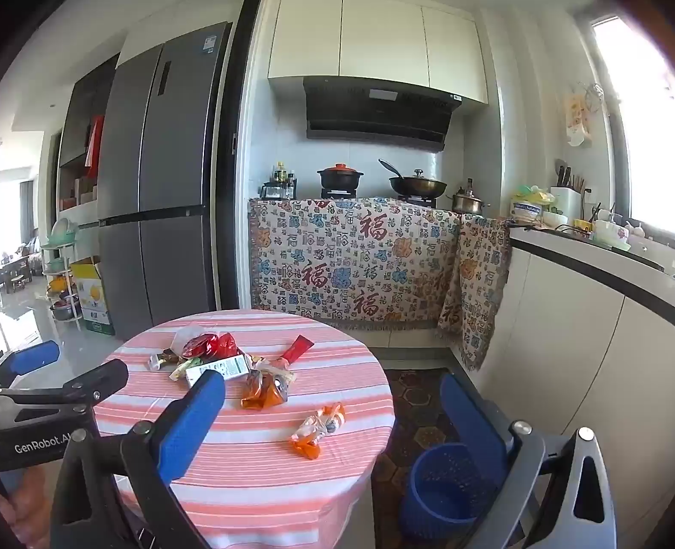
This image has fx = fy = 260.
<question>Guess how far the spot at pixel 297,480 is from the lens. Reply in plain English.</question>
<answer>In camera coordinates, the spot at pixel 297,480 has a depth of 0.26 metres.</answer>
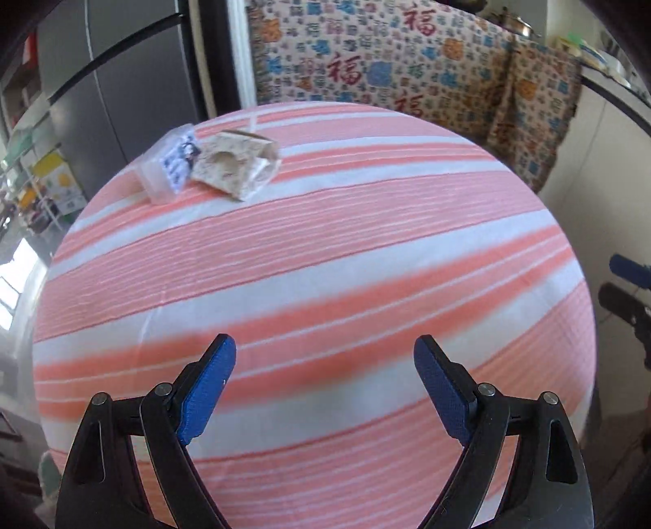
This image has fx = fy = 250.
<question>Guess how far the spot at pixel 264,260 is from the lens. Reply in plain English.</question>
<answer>In camera coordinates, the spot at pixel 264,260 has a depth of 0.16 metres.</answer>
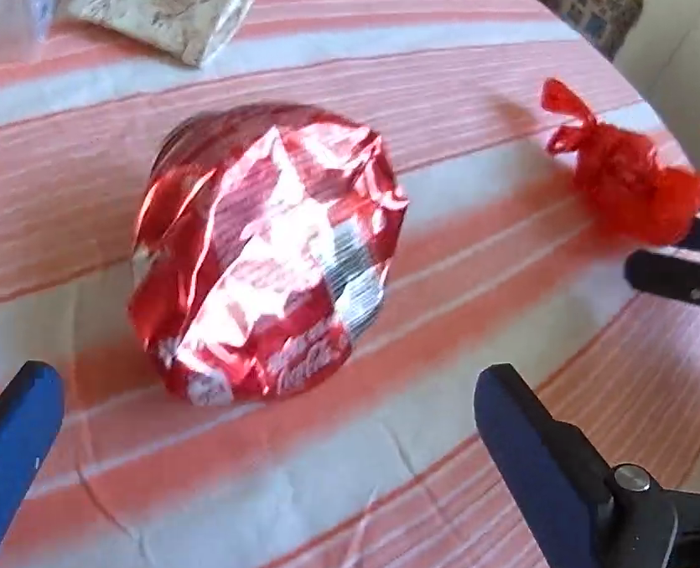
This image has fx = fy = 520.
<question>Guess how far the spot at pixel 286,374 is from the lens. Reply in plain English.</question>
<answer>In camera coordinates, the spot at pixel 286,374 has a depth of 0.14 metres.</answer>
